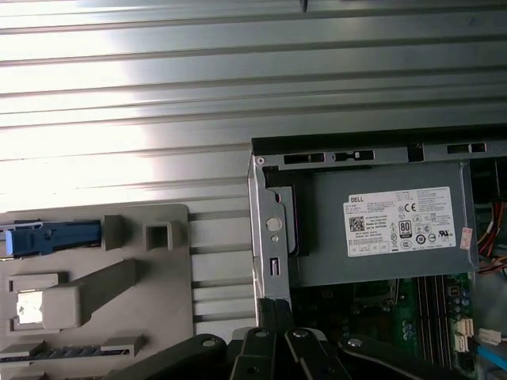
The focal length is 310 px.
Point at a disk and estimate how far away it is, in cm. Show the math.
Location: (52, 237)
Edge pixels: (51, 222), (55, 251)
Size in pixels = √((55 - 51)² + (251 - 222)²) = 29 px
Actual size ≈ 2.4 cm
Distance from the camera = focal length · actual size / size in pixels = 310 · 2.4 / 29 = 25.7 cm
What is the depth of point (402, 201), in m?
0.218
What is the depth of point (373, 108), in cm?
38.4
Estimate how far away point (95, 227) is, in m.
0.315
